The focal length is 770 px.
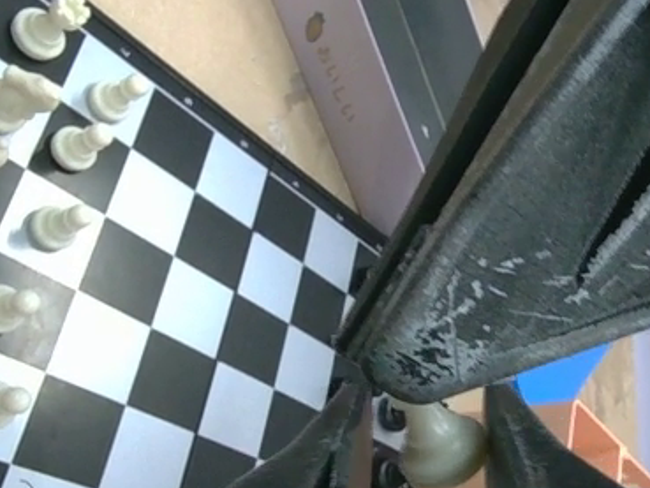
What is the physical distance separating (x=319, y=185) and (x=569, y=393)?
0.281 metres

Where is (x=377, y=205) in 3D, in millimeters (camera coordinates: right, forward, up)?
(30, 420, 21)

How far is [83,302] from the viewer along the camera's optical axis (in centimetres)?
28.5

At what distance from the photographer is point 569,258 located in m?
0.113

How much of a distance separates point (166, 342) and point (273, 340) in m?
0.056

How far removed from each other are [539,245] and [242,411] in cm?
23.1

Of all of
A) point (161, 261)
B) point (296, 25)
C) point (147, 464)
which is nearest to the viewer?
point (147, 464)

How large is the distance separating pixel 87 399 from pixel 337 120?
207 millimetres

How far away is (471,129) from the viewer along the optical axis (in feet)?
0.421

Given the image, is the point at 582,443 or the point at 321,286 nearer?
the point at 321,286

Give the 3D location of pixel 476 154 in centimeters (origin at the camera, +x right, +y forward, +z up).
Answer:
(2.5, 12.6, 1.5)

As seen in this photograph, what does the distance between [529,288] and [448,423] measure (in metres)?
0.027

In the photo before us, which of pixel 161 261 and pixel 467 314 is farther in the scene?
pixel 161 261

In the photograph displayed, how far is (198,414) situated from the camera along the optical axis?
307 mm

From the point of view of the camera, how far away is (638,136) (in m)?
0.113

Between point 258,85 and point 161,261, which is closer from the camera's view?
point 161,261

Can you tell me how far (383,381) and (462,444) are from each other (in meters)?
0.019

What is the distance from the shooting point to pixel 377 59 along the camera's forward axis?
39.1 cm

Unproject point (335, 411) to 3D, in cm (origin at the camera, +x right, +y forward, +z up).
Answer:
(0.2, 12.2, -2.7)

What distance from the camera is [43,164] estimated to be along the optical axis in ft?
0.942

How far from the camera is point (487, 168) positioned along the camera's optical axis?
0.364ft

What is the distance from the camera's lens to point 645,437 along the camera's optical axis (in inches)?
26.37

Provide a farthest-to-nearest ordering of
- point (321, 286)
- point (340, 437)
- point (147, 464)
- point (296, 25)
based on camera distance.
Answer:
point (296, 25), point (321, 286), point (147, 464), point (340, 437)
